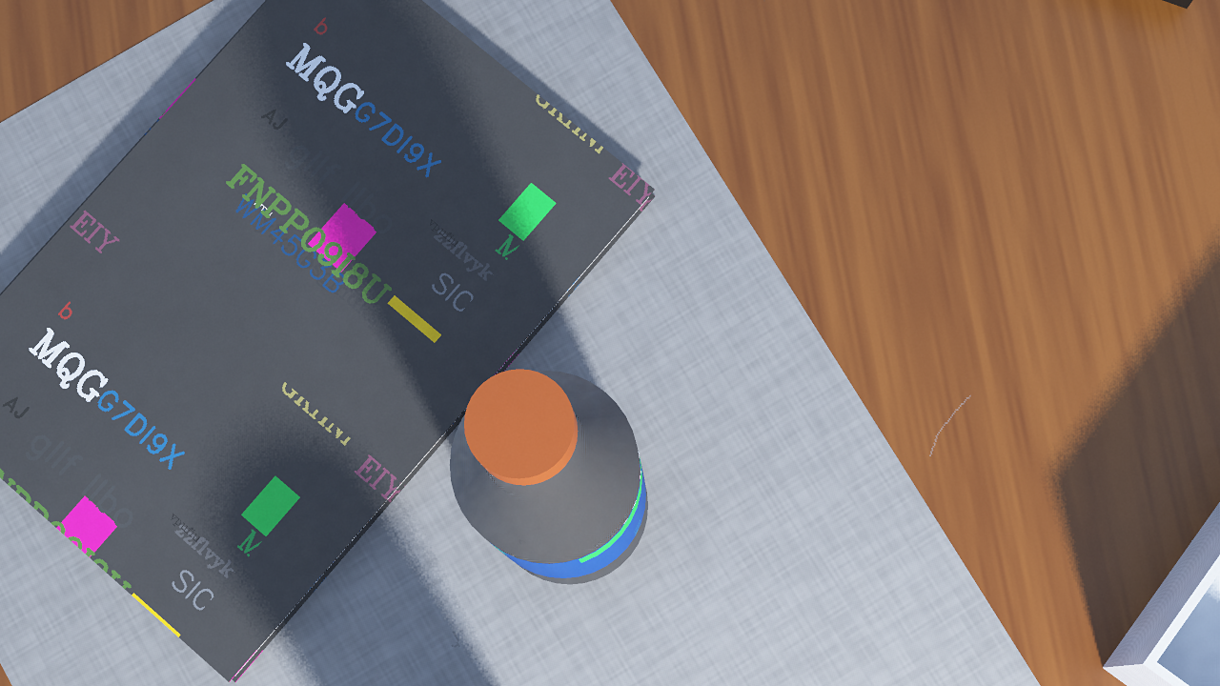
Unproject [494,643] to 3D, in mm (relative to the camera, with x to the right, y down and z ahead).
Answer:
(-44, 114, 768)

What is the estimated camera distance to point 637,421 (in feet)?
2.560

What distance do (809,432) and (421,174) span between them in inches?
7.12

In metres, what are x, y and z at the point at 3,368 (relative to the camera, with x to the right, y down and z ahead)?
(-0.235, 0.010, 0.782)

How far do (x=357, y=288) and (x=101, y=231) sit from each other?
0.341 feet

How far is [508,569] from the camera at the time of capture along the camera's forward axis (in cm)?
77.2

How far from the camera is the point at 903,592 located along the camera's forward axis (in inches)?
30.11

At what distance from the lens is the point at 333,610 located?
2.534 ft

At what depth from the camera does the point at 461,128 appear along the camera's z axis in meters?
0.792

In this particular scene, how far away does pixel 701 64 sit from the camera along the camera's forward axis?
0.805 meters

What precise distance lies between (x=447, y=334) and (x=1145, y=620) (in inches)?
11.09

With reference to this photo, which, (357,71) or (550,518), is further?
(357,71)

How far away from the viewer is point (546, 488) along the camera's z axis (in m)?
0.579

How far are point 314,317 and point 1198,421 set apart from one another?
342 millimetres

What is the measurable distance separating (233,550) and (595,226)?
0.609ft

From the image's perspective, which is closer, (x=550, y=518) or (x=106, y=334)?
(x=550, y=518)

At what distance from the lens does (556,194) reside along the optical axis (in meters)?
0.786

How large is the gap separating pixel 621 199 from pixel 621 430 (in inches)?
6.84

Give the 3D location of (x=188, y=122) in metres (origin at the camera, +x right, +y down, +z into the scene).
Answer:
(-0.166, -0.087, 0.797)

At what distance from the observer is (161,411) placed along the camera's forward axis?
77.7 cm
